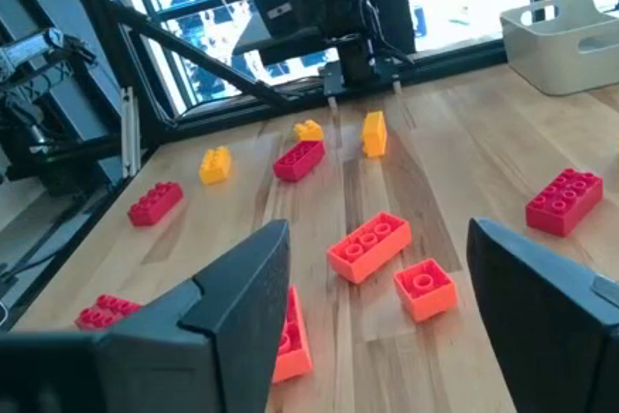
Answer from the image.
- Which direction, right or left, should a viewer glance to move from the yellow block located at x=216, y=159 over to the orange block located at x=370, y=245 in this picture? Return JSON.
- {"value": "right"}
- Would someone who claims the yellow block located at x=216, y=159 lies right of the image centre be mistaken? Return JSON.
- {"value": "yes"}
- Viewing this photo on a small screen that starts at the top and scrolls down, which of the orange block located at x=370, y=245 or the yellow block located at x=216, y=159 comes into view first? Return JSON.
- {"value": "the yellow block"}
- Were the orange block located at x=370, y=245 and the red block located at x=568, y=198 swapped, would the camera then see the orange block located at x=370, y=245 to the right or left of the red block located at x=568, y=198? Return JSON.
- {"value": "right"}
